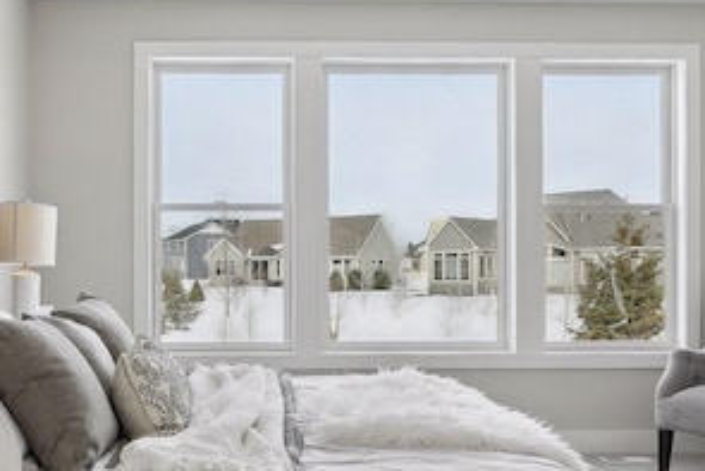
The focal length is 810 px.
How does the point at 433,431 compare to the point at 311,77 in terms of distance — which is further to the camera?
the point at 311,77

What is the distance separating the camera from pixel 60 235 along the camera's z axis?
4455 mm

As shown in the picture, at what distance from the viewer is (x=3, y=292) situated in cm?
390

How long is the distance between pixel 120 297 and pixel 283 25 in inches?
70.8

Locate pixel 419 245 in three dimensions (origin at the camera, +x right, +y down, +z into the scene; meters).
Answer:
(0.38, 0.06, 4.85)

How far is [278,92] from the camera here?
475 cm

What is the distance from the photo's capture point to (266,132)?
475 centimetres

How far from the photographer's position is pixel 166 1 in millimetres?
4543

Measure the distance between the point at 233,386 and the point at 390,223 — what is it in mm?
2265

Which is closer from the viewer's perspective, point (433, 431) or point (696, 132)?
point (433, 431)

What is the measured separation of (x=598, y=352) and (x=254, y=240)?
2.10 metres

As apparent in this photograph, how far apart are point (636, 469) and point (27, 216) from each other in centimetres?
334

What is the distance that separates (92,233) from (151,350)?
2133 millimetres

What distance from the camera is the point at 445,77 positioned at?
193 inches

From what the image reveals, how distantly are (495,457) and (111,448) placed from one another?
970 millimetres

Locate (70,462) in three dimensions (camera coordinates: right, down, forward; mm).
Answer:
(-642, 516, 1762)

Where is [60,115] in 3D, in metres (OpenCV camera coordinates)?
(-1.65, -0.68, 4.46)

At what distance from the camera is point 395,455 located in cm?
201

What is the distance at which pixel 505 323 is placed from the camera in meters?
4.85

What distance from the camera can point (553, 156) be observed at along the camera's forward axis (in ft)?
16.2

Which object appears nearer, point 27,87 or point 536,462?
point 536,462
